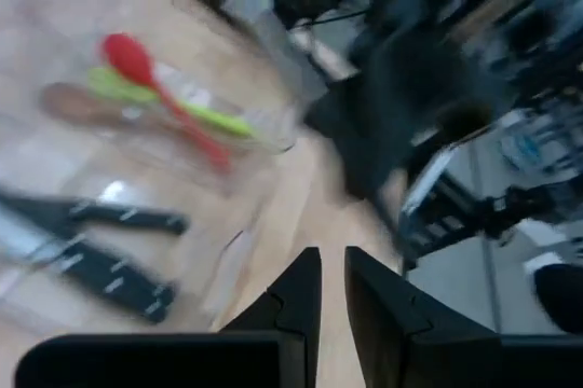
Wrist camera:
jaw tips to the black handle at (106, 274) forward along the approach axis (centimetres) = 14.5
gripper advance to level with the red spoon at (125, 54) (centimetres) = 31.6
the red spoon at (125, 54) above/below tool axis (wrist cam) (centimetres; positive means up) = 7.4
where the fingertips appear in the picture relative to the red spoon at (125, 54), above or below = below
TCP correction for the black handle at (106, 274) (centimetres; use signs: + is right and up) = -16.5, -9.8
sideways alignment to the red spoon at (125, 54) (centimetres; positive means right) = -20.1
